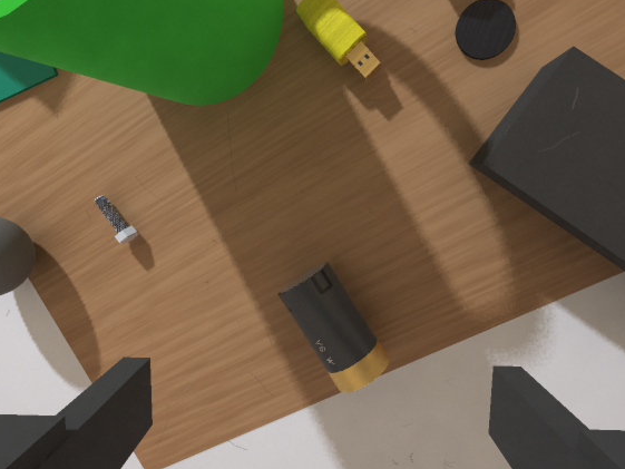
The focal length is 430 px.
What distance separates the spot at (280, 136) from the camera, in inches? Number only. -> 7.4
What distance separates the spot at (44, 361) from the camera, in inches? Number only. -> 9.2
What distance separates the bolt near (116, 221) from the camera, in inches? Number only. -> 8.0
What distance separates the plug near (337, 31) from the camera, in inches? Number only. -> 6.5
